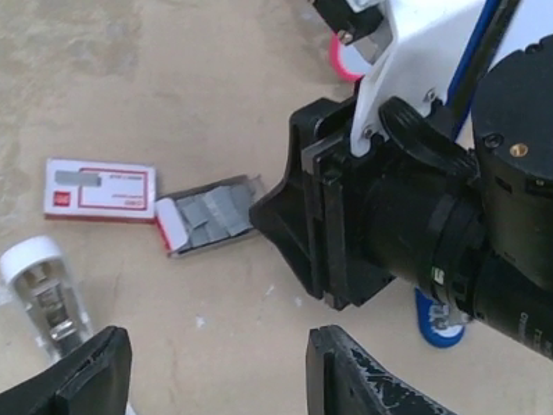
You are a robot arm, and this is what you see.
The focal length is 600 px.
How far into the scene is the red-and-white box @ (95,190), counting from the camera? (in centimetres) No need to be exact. about 38cm
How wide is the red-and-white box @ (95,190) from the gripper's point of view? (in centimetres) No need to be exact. about 4cm
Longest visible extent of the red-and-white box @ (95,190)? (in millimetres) about 67mm
